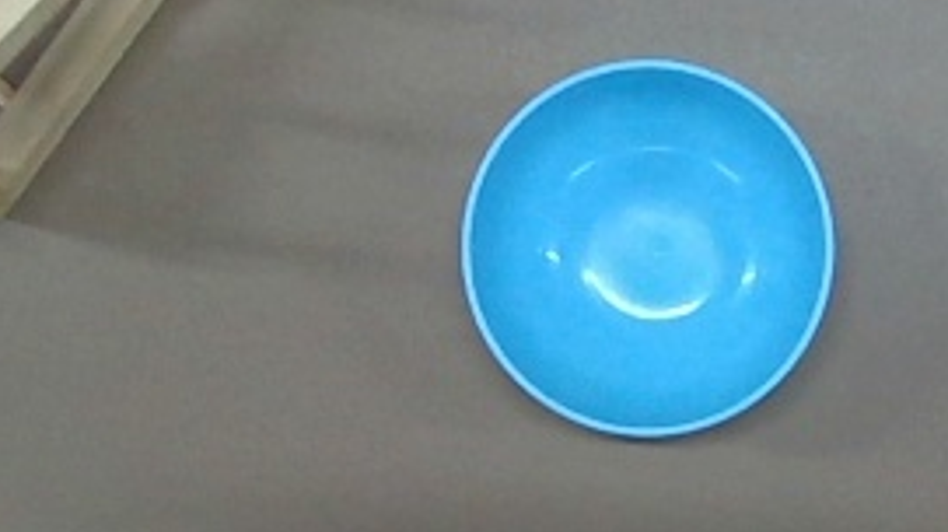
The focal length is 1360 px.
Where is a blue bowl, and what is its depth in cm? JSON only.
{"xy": [648, 215], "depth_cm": 52.3}
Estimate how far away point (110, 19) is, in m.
0.523
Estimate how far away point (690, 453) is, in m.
0.549
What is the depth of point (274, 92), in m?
0.540
